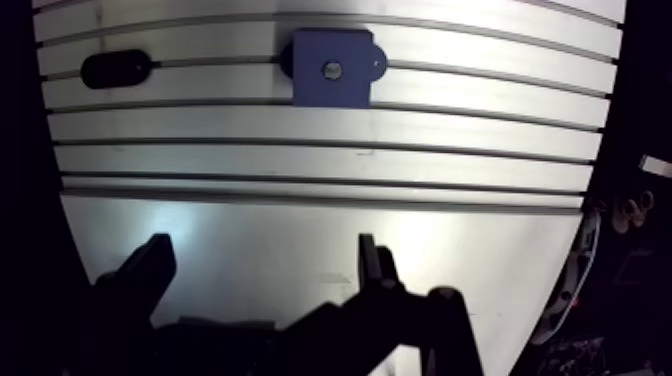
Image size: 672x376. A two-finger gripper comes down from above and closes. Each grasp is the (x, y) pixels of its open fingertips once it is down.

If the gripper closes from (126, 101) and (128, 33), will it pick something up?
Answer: Yes

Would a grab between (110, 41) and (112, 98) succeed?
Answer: Yes

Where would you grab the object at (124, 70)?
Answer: [[113, 43], [117, 96]]

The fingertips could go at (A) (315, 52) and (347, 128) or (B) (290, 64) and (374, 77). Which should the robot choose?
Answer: B

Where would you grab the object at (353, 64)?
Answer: [[289, 63], [377, 67]]

